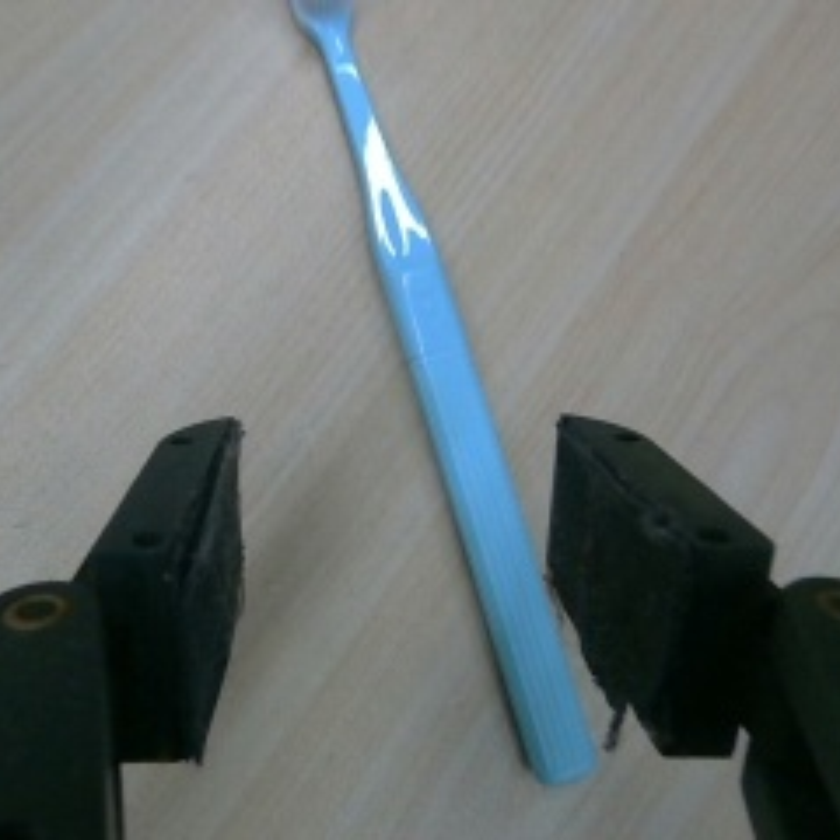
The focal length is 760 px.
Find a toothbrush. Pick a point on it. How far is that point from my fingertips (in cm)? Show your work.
Where the fingertips would meet: at (404, 470), depth ≈ 11.4 cm
Toothbrush: at (414, 278), depth ≈ 15.4 cm
Ahead = object depth - fingertip depth = 15.4 - 11.4 = 4.0 cm
Right of the fingertips ≈ 0.6 cm
Down from the fingertips ≈ -3.6 cm
Distance = √(ahead² + right² + down²) = √(4.0² + 0.6² + (-3.6)²) = 5.4 cm
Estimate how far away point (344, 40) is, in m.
0.163
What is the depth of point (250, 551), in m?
0.149
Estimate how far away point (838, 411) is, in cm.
16.8
